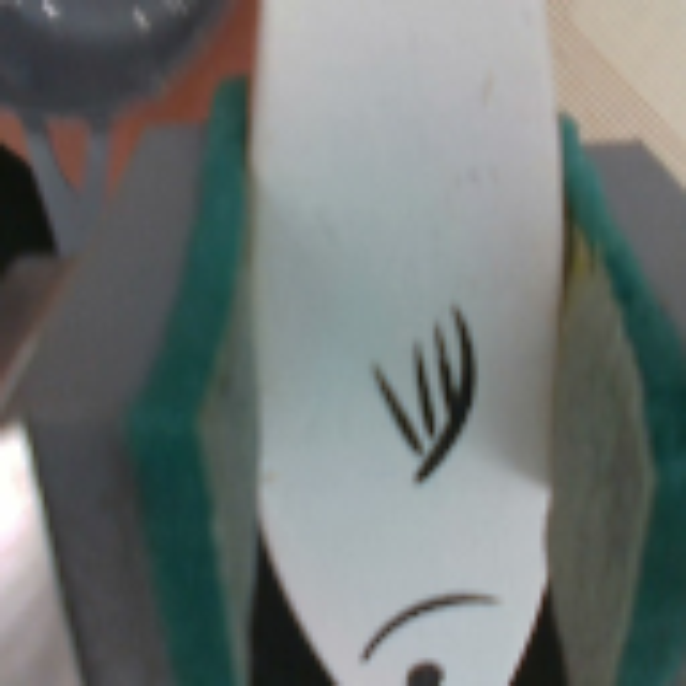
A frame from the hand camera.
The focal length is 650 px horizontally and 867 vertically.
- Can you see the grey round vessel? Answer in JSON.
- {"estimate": true}
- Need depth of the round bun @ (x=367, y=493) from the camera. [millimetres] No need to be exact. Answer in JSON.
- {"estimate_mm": null}
